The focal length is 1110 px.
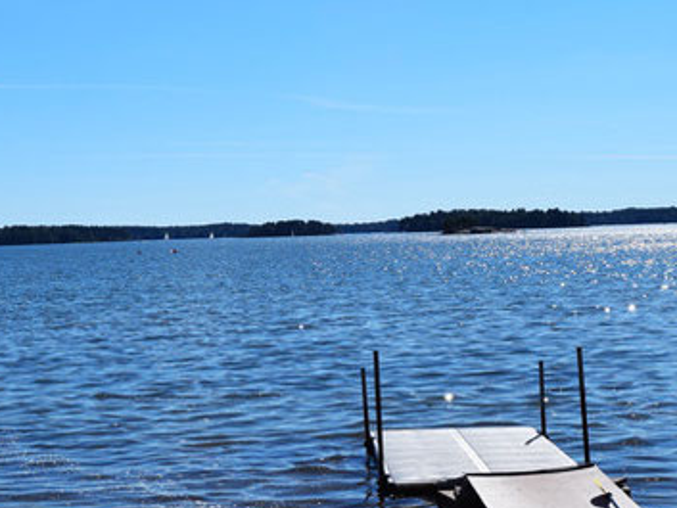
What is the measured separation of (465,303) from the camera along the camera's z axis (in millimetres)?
77692

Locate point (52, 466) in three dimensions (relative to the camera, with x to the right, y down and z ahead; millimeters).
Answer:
(-6715, 5010, 25868)

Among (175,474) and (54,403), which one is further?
(54,403)

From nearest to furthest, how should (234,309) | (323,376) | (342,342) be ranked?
1. (323,376)
2. (342,342)
3. (234,309)

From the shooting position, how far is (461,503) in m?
17.8

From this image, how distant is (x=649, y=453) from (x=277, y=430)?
31.4 ft

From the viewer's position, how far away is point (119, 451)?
27.4 meters

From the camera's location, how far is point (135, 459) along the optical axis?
2647 cm

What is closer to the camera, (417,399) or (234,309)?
(417,399)

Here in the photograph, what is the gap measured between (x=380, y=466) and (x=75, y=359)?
93.5 feet

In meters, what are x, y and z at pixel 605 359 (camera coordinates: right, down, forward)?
(10.51, 4.19, 44.55)

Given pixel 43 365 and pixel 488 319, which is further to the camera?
pixel 488 319

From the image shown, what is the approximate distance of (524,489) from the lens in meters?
17.8

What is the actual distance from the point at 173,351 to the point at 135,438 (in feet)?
69.9

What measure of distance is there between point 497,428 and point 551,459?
12.7 ft

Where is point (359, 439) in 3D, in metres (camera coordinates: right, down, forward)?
(0.52, 4.73, 28.26)

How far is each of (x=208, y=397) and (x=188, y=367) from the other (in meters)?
8.61

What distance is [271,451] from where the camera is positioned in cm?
2700

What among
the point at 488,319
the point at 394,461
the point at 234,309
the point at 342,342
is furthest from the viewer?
the point at 234,309

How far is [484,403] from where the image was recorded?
114 ft

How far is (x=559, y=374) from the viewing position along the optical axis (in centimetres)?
4061

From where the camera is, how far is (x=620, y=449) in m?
26.5

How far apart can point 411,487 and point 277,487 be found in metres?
3.09
